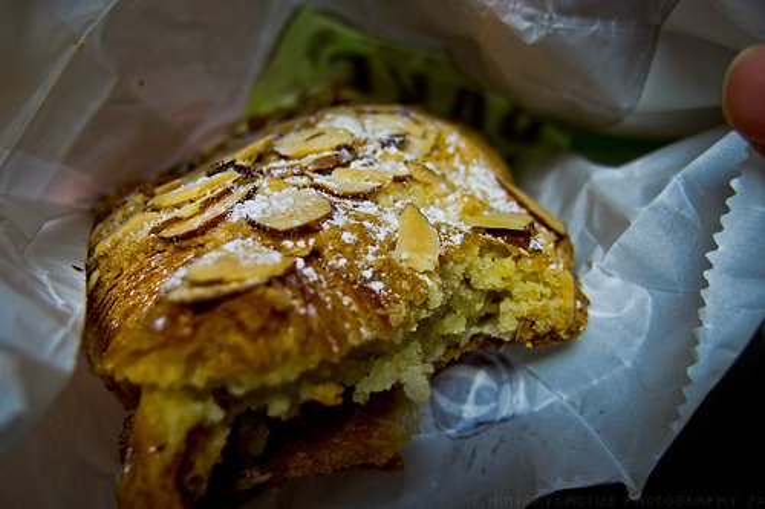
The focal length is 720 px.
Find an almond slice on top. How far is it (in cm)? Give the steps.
Pixel: (227, 271)
Edge pixels: (166, 289), (292, 257)
Apparent size = sqrt((292 - 166)^2 + (289 - 257)^2) = 130 px
Real size ≈ 2.2 cm
Distance from the camera = focal length * real size / apparent size = 720 * 2.2 / 130 = 12.2 cm
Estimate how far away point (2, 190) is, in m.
0.144
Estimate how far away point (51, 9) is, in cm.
14.1
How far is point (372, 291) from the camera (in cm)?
12.9
